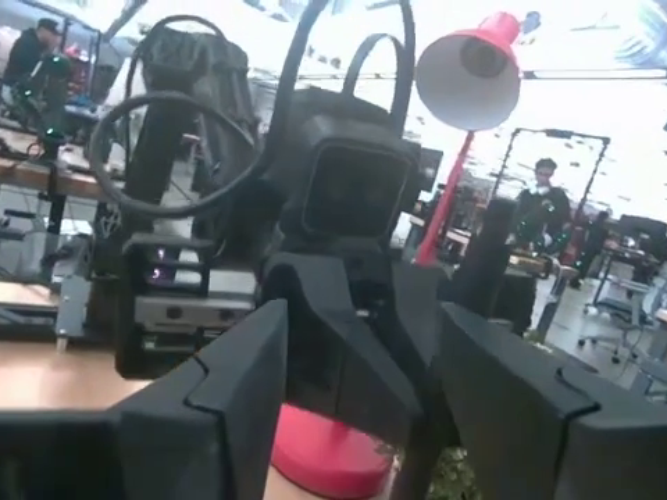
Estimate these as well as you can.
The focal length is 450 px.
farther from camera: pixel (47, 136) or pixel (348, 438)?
pixel (47, 136)
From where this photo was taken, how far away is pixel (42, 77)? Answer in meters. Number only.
1.79
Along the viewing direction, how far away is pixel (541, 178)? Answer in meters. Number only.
3.71
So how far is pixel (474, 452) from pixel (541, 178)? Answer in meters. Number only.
4.04
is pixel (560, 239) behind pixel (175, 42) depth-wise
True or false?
true
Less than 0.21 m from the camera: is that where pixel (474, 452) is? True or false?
true
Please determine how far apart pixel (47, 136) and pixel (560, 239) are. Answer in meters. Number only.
3.22
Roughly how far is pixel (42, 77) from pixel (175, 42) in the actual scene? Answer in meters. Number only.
1.79
